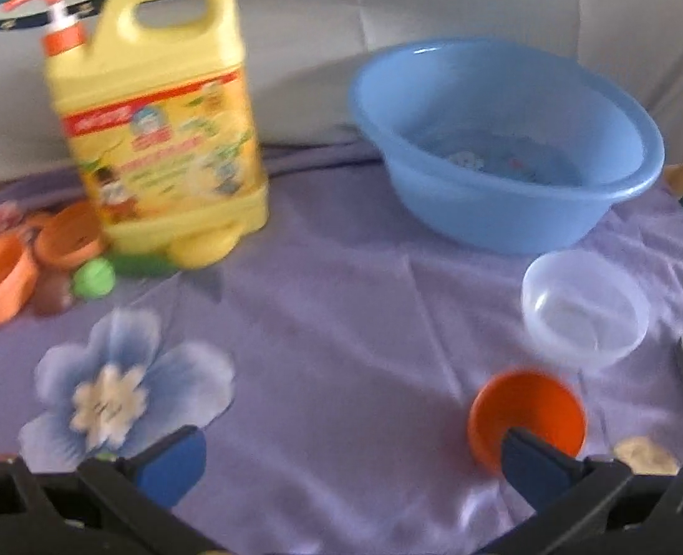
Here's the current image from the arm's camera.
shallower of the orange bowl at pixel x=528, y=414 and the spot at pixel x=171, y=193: The orange bowl at pixel x=528, y=414
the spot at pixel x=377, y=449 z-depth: 0.25 metres
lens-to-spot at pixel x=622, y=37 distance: 0.41 metres
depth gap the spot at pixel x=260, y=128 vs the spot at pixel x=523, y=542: 0.39 metres
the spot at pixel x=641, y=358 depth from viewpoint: 0.28 metres
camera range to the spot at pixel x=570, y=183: 0.42 metres
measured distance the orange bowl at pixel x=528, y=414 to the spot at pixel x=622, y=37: 0.45 metres
